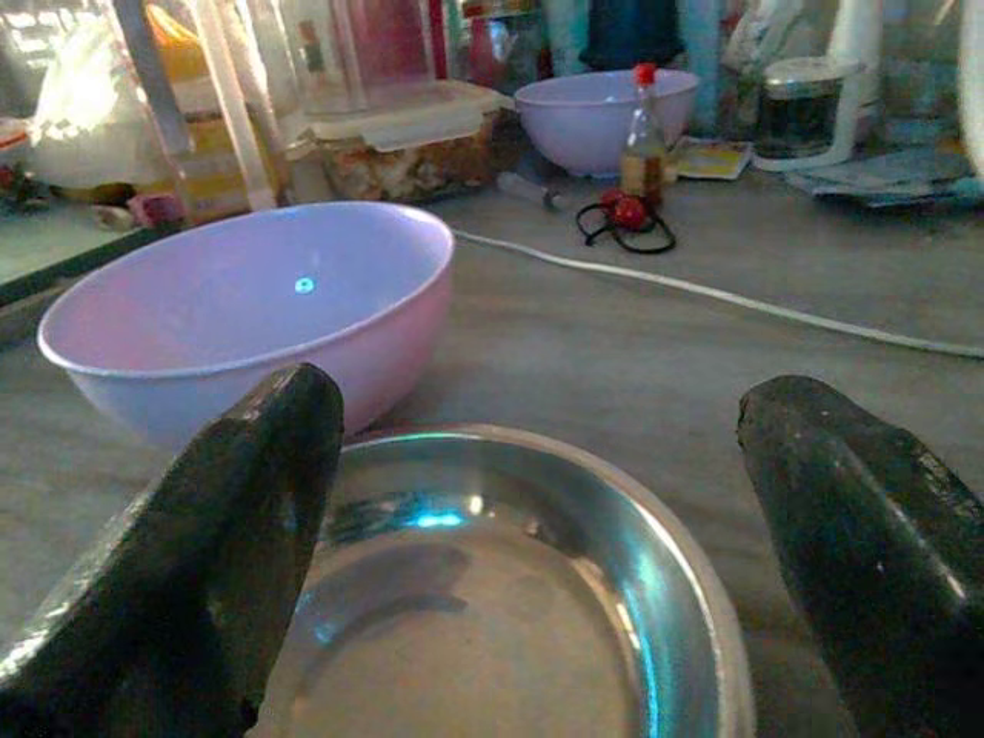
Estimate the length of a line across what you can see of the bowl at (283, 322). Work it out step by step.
Real size ≈ 12.9 cm
Opposite edges: (40, 344), (446, 308)
Size in the image = √((446 - 40)² + (344 - 308)²) = 408 px
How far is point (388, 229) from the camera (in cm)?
28.0
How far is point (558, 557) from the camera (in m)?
0.181
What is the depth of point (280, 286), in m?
0.290
